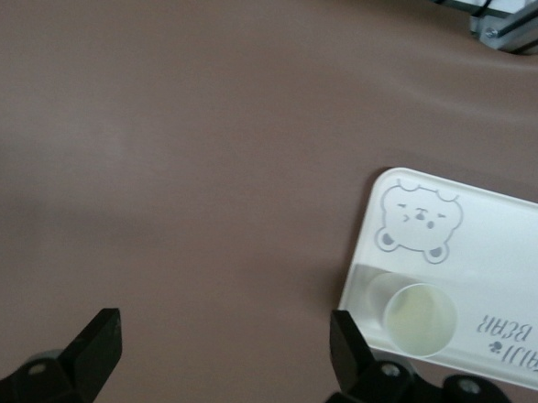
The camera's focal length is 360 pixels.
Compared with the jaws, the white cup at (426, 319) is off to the right.
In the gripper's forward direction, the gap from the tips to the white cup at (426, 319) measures 0.222 m.
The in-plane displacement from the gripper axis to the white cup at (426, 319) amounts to 0.210 m to the right and 0.097 m down.
